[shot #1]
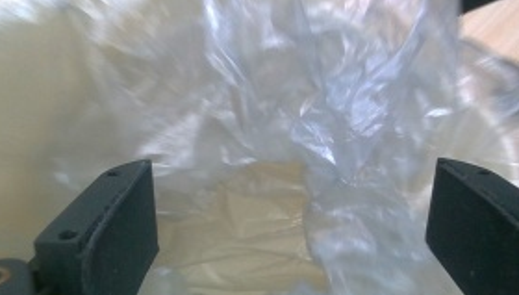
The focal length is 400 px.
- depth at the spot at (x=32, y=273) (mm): 63
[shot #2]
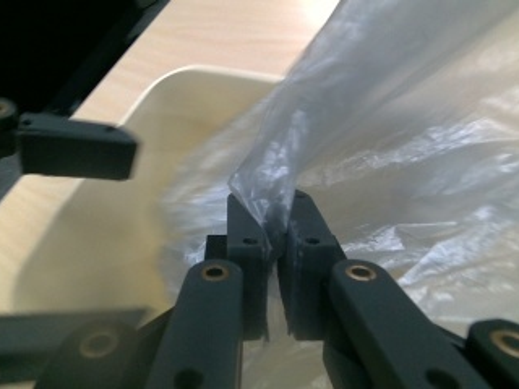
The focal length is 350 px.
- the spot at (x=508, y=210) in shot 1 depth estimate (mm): 74
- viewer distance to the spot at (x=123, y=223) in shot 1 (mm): 80
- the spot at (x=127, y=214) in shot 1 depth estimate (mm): 82
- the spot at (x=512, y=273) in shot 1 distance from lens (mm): 71
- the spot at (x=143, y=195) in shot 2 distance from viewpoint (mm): 216
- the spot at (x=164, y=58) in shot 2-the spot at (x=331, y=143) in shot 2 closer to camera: spot at (x=331, y=143) in shot 2
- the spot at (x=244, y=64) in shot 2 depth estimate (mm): 387
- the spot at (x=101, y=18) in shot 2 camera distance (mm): 1272
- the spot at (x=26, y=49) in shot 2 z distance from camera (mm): 1067
